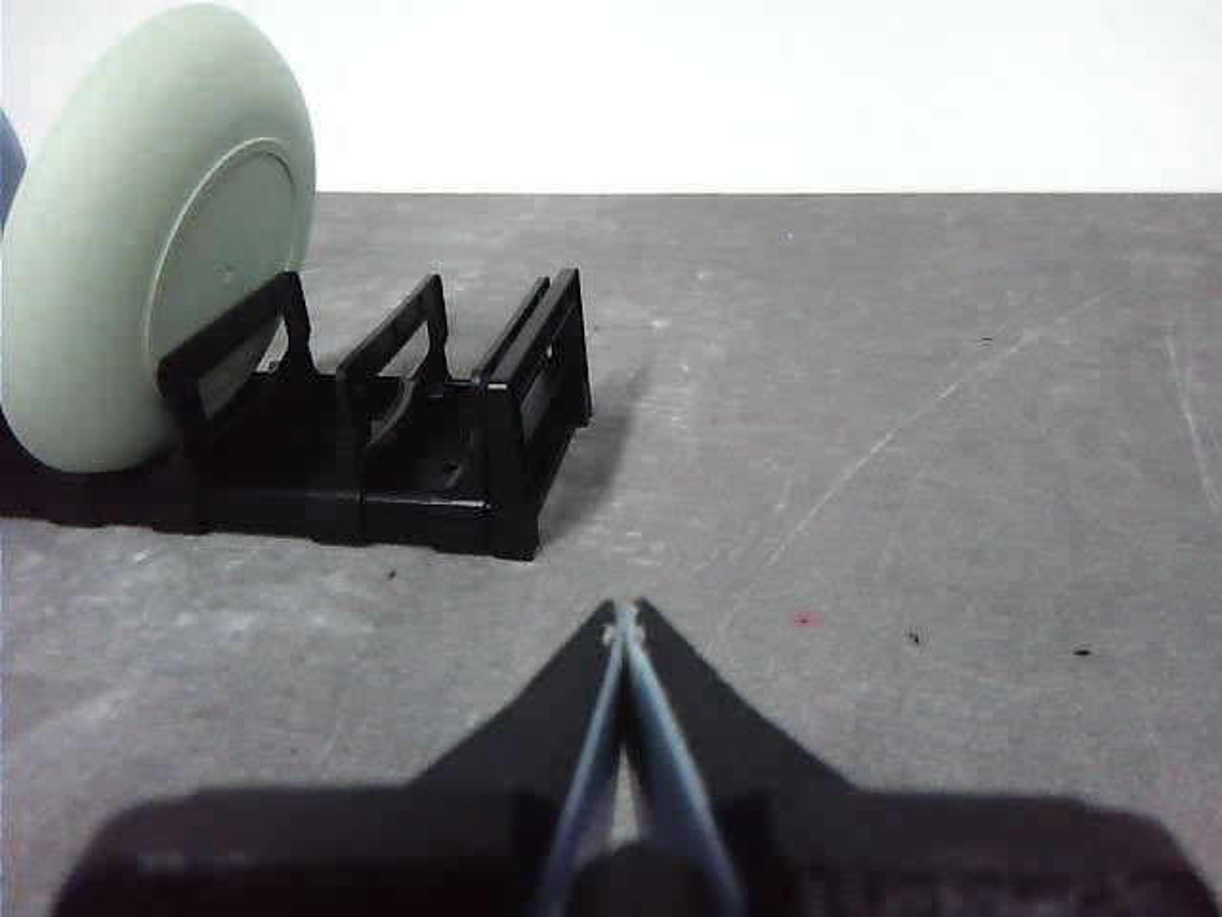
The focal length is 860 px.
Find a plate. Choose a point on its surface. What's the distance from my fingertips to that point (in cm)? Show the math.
Where the fingertips would meet: pixel (625, 621), depth: about 13.4 cm
Plate: pixel (163, 201), depth: about 29.6 cm
Forward = object depth - fingertip depth = 29.6 - 13.4 = 16.2 cm
Right of the fingertips: about -15.8 cm
Down from the fingertips: about -11.3 cm
Distance = sqrt(forward^2 + right^2 + down^2) = sqrt(16.2^2 + (-15.8)^2 + (-11.3)^2) = 25.3 cm
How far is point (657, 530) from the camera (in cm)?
35.6
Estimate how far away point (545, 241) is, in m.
0.67
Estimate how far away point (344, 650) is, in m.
0.31
